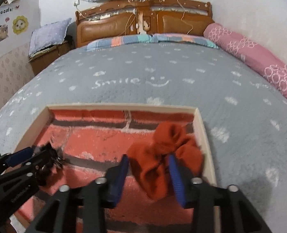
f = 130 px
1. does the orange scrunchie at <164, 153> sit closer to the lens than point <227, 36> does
yes
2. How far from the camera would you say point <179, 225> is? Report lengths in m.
Approximately 0.098 m.
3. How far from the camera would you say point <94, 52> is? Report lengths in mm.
Depth: 875 mm.
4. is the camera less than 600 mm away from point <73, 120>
yes
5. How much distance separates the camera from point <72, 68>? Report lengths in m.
Roughly 0.606 m.
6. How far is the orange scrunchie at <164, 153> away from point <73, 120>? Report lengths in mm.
The distance is about 208 mm.
